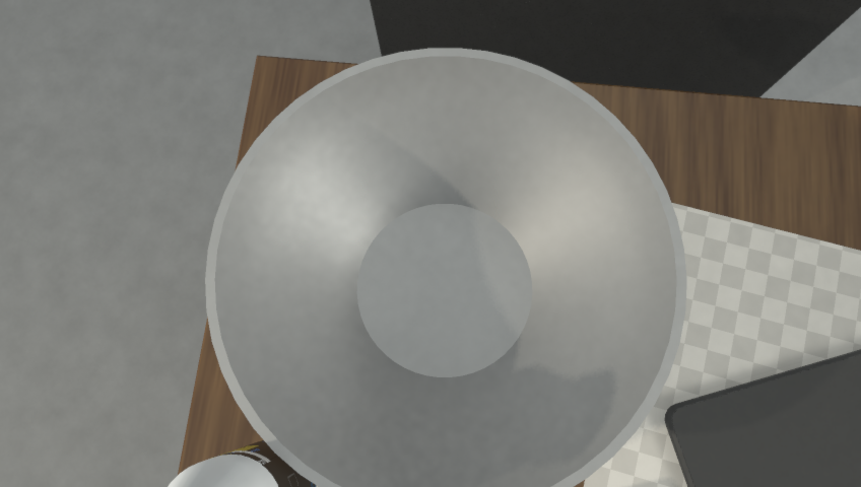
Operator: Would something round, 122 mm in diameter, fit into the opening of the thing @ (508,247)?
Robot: yes
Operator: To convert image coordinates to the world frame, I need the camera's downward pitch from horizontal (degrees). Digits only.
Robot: 77
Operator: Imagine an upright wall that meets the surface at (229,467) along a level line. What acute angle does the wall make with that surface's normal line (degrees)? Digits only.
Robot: 70
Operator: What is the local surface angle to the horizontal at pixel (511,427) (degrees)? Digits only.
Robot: 52
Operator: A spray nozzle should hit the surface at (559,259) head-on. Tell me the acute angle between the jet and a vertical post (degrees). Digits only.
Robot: 49
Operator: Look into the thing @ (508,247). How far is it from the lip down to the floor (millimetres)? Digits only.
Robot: 78
